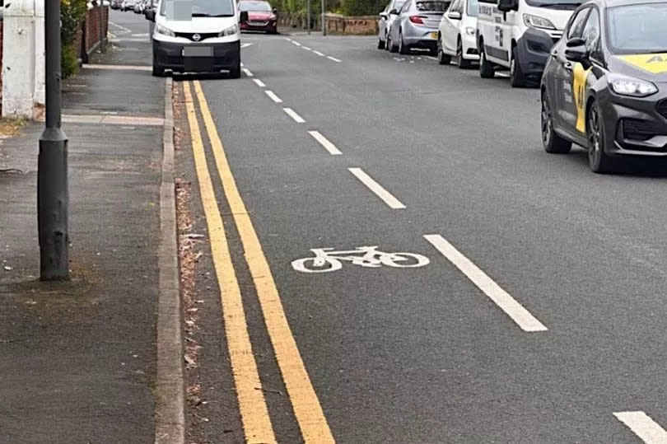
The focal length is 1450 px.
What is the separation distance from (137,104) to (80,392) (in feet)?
52.0

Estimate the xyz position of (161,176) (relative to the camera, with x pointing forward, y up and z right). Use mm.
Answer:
(13305, 416, -1576)

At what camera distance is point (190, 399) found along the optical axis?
20.9 feet

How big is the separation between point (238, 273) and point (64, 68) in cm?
1712

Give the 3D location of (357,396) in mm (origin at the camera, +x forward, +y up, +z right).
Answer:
(6367, -767, 107)

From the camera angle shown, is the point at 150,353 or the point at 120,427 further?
the point at 150,353

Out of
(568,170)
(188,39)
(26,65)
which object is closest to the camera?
(568,170)

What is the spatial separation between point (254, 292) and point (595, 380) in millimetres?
2627

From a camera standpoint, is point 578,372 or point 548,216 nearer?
point 578,372

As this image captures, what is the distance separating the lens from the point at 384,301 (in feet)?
27.1

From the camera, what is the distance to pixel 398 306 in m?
8.12

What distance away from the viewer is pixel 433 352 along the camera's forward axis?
23.2 feet

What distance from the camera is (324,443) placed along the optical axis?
18.7 ft

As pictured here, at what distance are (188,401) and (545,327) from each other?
7.02ft

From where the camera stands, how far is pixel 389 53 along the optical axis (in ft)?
130

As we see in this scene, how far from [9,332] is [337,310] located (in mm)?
1841

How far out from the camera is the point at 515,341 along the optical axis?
7.27m

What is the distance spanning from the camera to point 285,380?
6664 millimetres

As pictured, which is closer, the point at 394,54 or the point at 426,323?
the point at 426,323

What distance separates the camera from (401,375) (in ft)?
22.0

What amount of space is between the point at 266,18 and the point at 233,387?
5441 centimetres

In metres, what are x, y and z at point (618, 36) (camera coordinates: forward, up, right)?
(13.82, 1.77, 2.71)

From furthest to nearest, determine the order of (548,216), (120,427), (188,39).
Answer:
(188,39) → (548,216) → (120,427)
